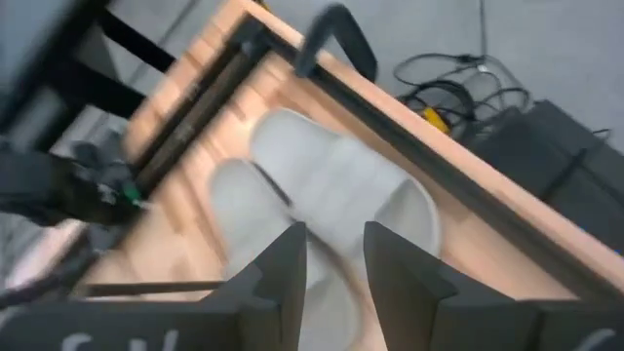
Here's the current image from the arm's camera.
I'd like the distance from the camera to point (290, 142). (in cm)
Approximately 37 centimetres.
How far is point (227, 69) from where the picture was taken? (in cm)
Approximately 49 centimetres.
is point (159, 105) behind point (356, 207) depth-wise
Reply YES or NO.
YES.
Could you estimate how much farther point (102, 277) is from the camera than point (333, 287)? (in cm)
Approximately 22 centimetres.
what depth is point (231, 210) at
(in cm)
Approximately 38 centimetres.
